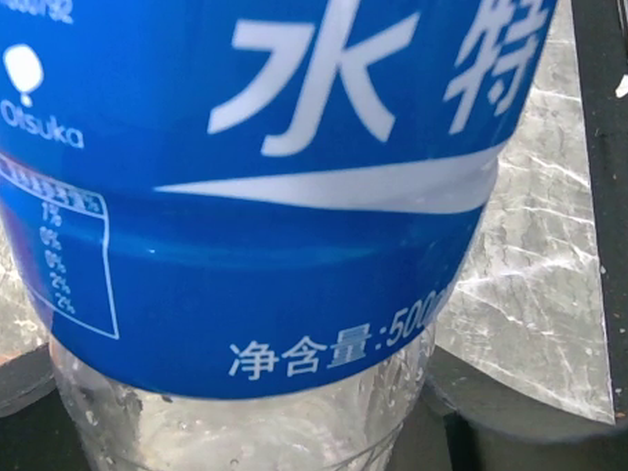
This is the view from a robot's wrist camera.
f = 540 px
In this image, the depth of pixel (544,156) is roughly 29.2cm.
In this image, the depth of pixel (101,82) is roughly 4.3cm.
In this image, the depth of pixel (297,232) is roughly 5.1cm.
